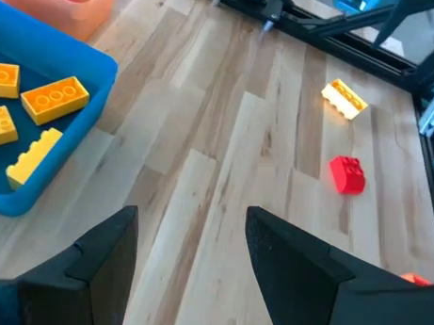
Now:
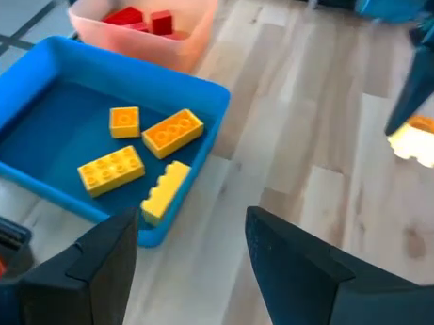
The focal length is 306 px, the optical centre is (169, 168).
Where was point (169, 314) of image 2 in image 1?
hidden
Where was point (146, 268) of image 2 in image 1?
[7, 236]
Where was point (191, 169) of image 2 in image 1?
[63, 135]
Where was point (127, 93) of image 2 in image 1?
[10, 49]
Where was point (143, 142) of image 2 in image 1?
[21, 104]
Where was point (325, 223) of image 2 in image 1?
[193, 203]
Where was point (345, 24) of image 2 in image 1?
[241, 27]
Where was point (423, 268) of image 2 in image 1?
hidden
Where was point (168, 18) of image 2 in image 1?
out of view
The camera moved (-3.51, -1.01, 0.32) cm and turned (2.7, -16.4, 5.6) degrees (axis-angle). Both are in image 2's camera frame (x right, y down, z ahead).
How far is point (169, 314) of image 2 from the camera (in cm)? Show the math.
Same point in image 1: hidden, so can't triangulate
Depth by eye ≈ 27.0 cm
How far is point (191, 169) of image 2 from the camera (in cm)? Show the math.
Same point in image 1: (63, 135)
Lens distortion: small
With the camera's turn undone = (63, 135) rotated by (-2.7, 16.4, -5.6) degrees = (153, 157)
Shift in x = 153 - 191 = -38 px
Pixels from centre = 153 - 169 = -16 px
Depth = (focal length × move right - pixels from centre × move ahead) / shift = (306 × (-3.51) - (-16) × 0.32) / (-38) = (-1074.06 - (-5.12)) / (-38) = -1068.94 / (-38) = 28.1 cm
